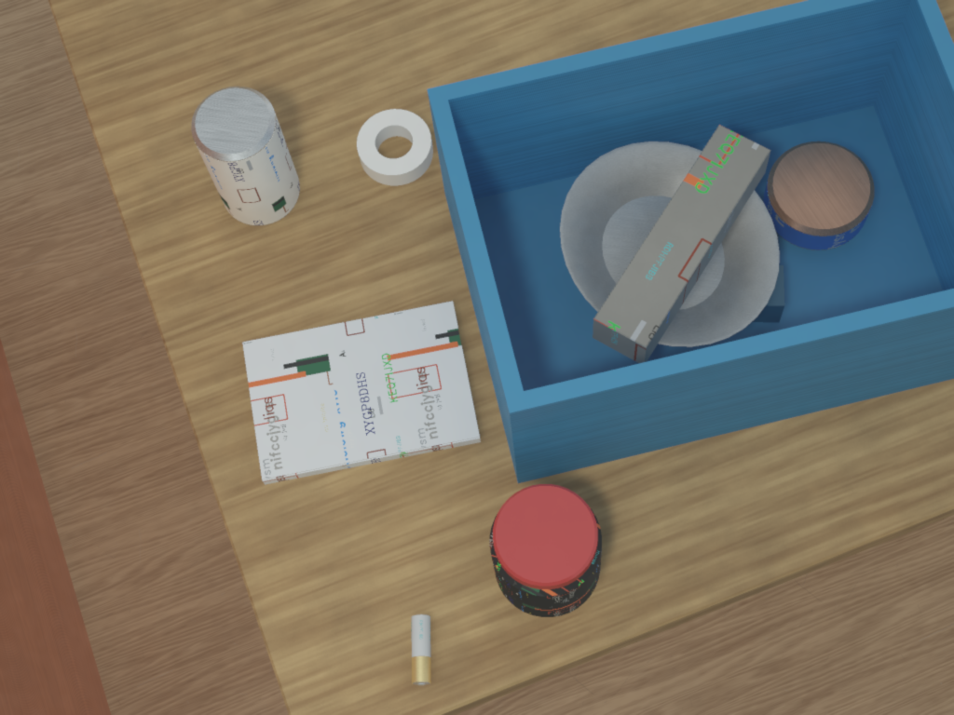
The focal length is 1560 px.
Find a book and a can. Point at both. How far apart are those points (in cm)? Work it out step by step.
Book: at (360, 393), depth ≈ 123.2 cm
Can: at (819, 195), depth ≈ 124.1 cm
Difference across the image ≈ 39.8 cm
Depth difference = 124.1 − 123.2 = 0.9 cm
Total distance = √(difference across the image² + depth difference²) = √(39.8² + 0.9²) = 39.8 cm
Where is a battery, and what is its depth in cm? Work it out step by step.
Pixel: (421, 650)
Edges: (421, 614), (421, 685)
Apparent span = 685 − 614 = 71 px
Physical span ≈ 5.2 cm
Distance from the camera = focal length × physical span ÷ apparent span = 1560 × 5.2 ÷ 71 = 114.3 cm
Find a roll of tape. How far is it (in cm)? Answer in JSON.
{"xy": [387, 129], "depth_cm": 131.2}
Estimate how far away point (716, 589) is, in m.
1.17
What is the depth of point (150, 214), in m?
1.31
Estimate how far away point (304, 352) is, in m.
1.25
